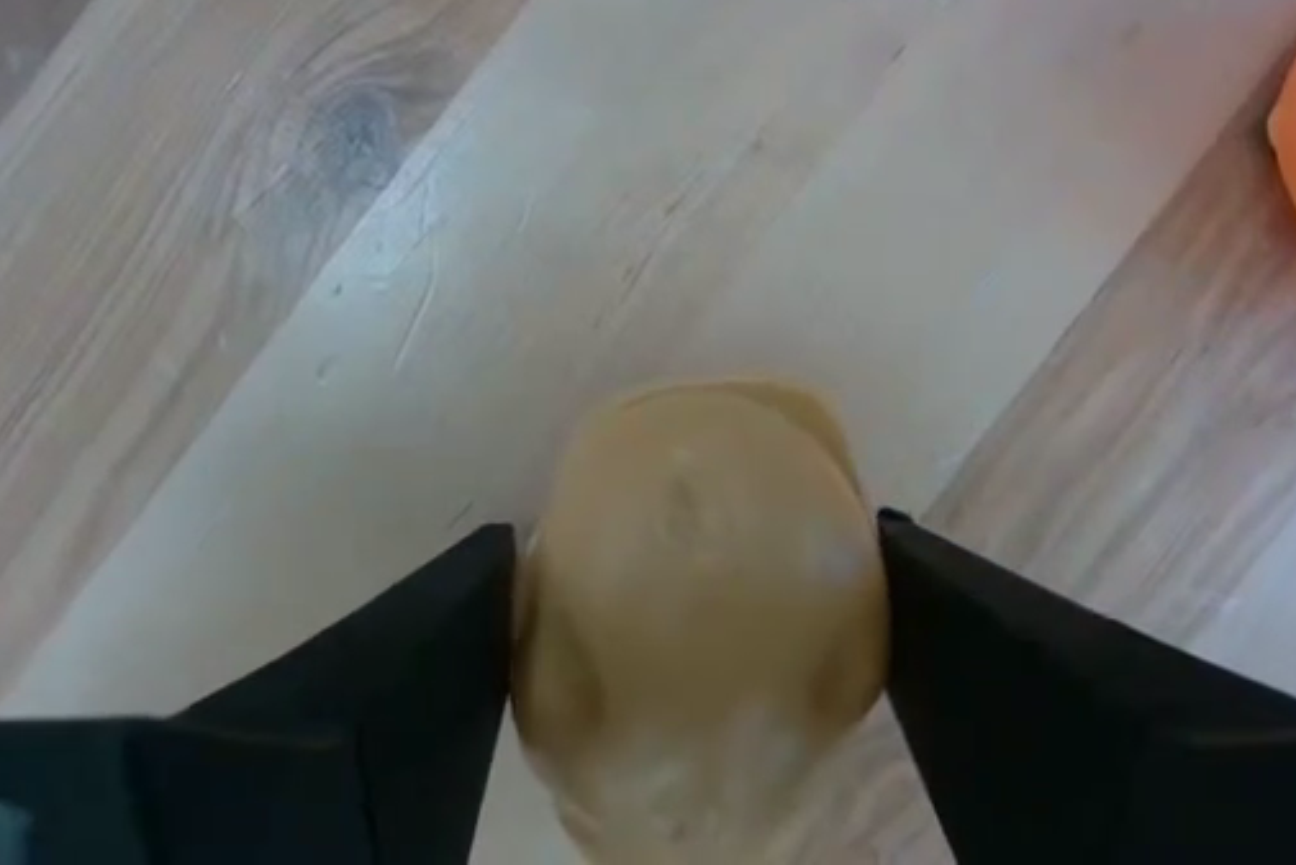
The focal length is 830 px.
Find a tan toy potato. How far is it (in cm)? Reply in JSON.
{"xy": [699, 586], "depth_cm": 8.8}
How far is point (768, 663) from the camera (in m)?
0.088
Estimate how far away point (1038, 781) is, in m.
0.069
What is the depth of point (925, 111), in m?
0.116
